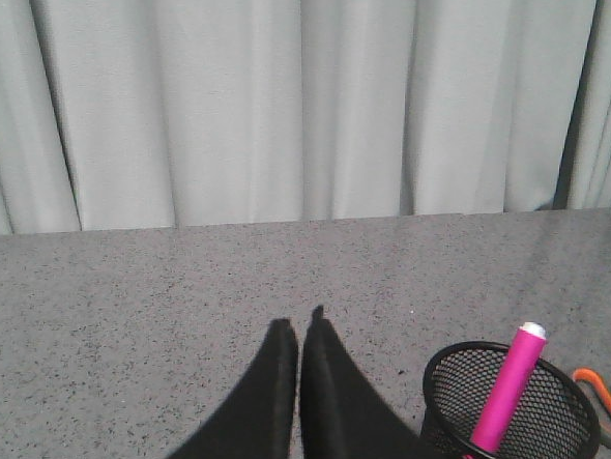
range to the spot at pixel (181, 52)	555 millimetres.
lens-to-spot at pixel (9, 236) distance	569 millimetres.
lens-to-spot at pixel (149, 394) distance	390 millimetres.
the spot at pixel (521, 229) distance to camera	672 millimetres.
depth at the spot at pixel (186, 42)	551 millimetres.
